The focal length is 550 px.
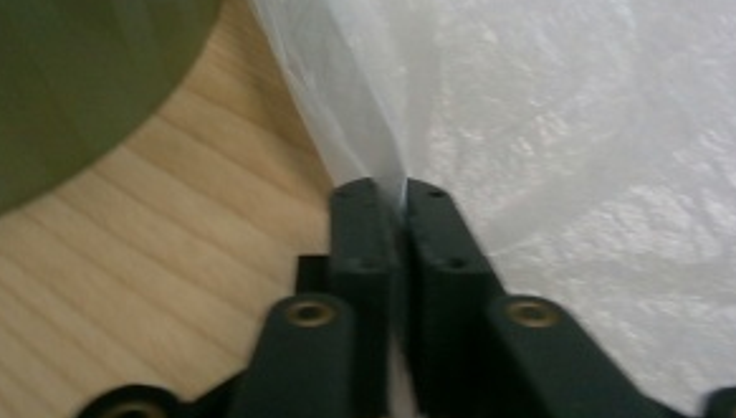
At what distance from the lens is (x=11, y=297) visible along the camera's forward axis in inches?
4.21

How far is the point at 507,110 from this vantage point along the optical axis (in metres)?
0.12

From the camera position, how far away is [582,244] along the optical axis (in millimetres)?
101

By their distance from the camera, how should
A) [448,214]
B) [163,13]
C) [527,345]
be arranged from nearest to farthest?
1. [527,345]
2. [448,214]
3. [163,13]

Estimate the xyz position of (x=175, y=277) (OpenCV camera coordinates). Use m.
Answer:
(-0.039, 0.014, 0.111)

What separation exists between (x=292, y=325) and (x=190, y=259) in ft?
0.18

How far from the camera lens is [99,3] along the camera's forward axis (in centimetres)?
9.8

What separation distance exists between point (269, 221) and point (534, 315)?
6.5 centimetres

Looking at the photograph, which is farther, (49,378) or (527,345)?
(49,378)

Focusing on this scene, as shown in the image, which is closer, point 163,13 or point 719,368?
point 719,368

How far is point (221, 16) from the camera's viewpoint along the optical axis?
14.6 cm

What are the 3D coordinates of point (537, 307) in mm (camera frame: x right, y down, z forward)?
(22, 13, 72)

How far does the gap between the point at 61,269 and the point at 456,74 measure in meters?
0.10

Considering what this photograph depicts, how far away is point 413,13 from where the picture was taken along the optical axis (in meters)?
0.14

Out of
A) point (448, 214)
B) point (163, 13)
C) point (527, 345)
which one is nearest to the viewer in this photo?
point (527, 345)

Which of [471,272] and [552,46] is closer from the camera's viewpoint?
[471,272]

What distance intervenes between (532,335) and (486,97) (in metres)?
0.07

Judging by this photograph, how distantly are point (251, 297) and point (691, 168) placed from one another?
9.2 centimetres

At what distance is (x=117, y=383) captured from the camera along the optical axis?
0.330 ft

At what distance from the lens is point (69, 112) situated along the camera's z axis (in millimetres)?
109

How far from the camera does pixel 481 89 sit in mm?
123

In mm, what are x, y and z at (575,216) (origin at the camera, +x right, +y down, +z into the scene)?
(38, 1, 103)

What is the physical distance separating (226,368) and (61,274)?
0.04 m
